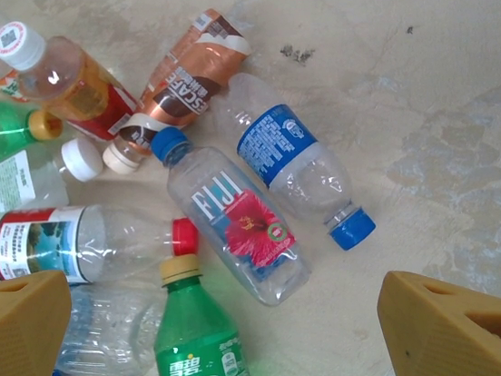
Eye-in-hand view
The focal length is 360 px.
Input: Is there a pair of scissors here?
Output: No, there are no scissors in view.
Input: Which direction and how far sideways to align the fingertips with the brown Nescafe bottle at x=182, y=79? Measure in inches. Count left as positive.
Output: 1.4
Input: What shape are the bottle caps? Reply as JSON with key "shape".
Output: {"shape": "cylindrical"}
Input: how far ahead of the gripper tips is the green soda bottle at x=196, y=333 along its axis
Measure in inches.
Output: 3.6
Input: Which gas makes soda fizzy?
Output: Carbon dioxide
Input: How far should I advance the hand so its fingertips are level with the blue label at x=276, y=141? Measure in inches.
Output: 6.7
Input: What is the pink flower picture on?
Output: The pink flower picture is on the clear FIJI bottle.
